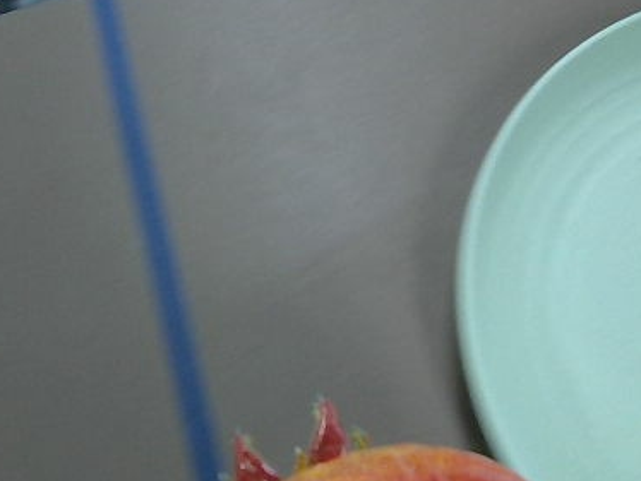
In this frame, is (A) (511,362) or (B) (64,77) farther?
(B) (64,77)

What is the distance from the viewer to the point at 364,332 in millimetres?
285

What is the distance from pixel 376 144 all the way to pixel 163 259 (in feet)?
0.30

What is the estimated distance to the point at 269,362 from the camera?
286 mm

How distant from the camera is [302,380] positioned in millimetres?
283

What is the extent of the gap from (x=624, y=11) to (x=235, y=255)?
0.19m

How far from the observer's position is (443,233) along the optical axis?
0.29 m

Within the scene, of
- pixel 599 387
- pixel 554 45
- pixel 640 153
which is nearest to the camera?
pixel 599 387

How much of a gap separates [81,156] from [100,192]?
0.02m

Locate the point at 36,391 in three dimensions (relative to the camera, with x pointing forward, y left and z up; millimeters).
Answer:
(284, 101, -53)

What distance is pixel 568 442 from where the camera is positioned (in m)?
0.27

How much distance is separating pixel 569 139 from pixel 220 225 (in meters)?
0.14

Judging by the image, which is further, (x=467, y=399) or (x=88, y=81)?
(x=88, y=81)

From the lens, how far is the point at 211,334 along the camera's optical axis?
11.50 inches

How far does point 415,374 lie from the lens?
28.0cm

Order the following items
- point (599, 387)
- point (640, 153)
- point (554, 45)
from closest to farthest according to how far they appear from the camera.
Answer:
point (599, 387), point (640, 153), point (554, 45)

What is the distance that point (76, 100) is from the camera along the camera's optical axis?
1.045 feet

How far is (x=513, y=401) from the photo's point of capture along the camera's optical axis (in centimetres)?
27.0

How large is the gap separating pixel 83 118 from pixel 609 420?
227mm

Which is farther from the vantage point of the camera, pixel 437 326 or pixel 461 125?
pixel 461 125

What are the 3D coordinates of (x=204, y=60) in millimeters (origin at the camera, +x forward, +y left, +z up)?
(325, 48, 74)

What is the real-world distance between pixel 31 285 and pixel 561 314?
19.4 cm

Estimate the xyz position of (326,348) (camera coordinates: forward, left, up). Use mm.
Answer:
(285, -2, -39)
